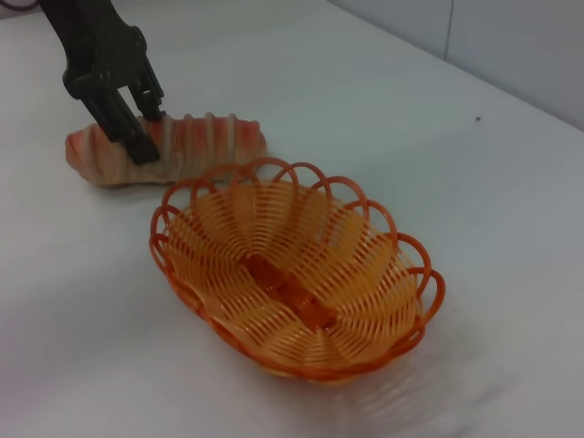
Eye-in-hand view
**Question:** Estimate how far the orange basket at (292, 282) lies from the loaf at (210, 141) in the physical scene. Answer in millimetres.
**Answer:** 141 mm

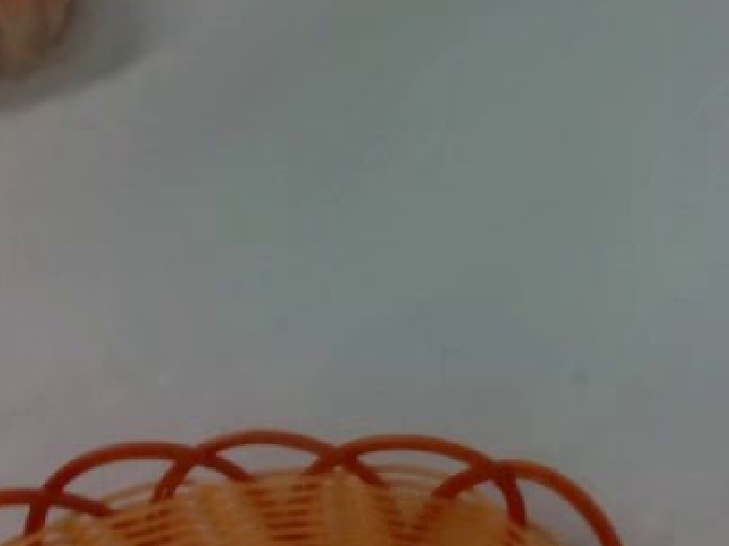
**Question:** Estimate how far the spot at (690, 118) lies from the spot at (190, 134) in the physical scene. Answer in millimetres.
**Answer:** 148 mm

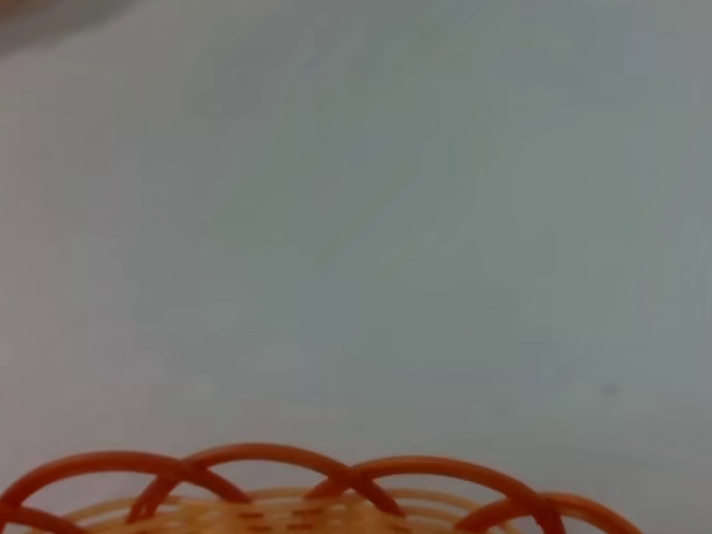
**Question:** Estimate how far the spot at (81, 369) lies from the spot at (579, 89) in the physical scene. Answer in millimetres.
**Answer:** 146 mm

